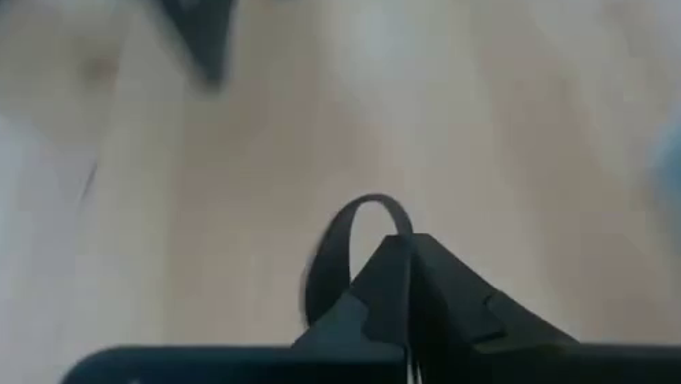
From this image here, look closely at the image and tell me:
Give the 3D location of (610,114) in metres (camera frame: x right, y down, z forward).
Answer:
(0.161, -0.046, 0.257)

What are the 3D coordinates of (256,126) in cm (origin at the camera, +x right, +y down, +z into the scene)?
(-5.0, -3.9, 27.2)

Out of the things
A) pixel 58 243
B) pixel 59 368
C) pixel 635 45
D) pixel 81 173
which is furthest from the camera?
pixel 635 45

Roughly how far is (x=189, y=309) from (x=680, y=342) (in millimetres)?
226

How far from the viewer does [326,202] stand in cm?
24.1

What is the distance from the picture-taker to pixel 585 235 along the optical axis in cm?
22.0

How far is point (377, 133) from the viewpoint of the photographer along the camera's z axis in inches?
10.31

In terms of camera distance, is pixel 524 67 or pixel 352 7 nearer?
pixel 524 67

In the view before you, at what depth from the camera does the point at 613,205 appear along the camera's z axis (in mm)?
227

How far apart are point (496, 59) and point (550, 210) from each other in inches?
4.40

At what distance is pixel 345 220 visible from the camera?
0.770 feet

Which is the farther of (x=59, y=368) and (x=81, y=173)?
(x=81, y=173)

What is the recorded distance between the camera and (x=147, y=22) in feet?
1.08

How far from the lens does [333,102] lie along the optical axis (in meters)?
0.28

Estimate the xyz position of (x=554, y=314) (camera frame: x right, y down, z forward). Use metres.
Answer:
(0.099, 0.057, 0.201)

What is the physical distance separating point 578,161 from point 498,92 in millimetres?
64

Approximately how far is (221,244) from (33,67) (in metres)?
0.20

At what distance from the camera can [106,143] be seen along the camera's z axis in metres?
0.27

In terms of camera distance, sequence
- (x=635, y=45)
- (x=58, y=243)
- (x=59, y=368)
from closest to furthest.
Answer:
(x=59, y=368) < (x=58, y=243) < (x=635, y=45)

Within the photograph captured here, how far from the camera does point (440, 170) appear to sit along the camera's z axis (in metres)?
0.25

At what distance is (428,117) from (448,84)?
0.03m

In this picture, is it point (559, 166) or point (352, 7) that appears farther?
point (352, 7)

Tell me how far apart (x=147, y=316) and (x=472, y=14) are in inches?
10.92
